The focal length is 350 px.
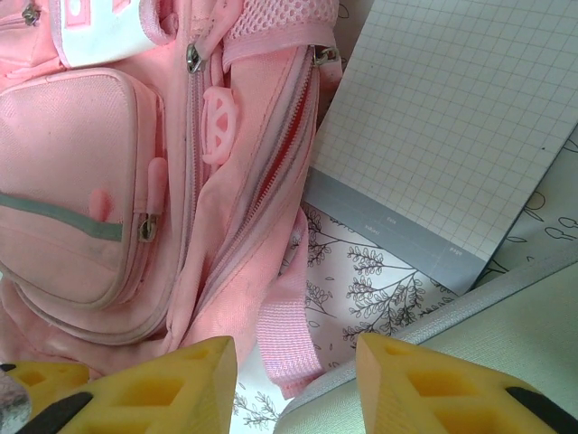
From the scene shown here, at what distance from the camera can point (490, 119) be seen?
0.139 metres

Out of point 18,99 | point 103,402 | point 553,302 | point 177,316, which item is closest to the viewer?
point 103,402

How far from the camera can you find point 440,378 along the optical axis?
7.1 cm

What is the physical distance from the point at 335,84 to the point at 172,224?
0.362ft

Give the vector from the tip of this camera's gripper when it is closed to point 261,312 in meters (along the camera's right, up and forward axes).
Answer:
(-0.016, -0.010, 0.075)

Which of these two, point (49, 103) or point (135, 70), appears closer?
point (135, 70)

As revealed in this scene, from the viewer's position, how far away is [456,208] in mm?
147

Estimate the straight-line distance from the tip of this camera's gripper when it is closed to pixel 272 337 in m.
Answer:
0.076

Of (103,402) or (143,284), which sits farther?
(143,284)

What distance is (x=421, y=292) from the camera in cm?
15.6

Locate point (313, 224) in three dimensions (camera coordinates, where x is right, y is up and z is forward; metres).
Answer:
(0.012, -0.004, 0.188)

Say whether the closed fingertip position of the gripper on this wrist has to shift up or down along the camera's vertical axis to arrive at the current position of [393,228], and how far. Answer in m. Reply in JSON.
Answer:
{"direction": "up", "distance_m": 0.030}

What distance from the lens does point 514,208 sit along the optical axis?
13.5cm

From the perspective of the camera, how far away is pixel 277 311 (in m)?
0.165

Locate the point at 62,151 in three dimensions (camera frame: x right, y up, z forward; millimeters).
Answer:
(-157, 45, 239)

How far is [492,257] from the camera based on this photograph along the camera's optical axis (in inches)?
5.49

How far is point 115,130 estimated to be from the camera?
0.201 meters

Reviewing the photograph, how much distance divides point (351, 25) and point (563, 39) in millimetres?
88

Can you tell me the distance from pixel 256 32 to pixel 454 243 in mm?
121

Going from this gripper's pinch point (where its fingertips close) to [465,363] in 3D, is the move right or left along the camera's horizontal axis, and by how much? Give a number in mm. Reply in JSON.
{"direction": "right", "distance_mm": 35}

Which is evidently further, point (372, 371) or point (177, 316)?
point (177, 316)

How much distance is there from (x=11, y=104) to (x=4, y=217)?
0.093 metres

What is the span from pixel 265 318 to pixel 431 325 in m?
0.074

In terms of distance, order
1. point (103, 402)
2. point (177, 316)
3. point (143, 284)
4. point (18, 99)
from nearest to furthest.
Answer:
point (103, 402) → point (177, 316) → point (143, 284) → point (18, 99)

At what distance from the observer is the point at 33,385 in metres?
0.176

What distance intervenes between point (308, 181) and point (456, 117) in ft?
0.252

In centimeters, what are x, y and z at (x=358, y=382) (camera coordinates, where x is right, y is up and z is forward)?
(1.8, -4.3, 9.1)
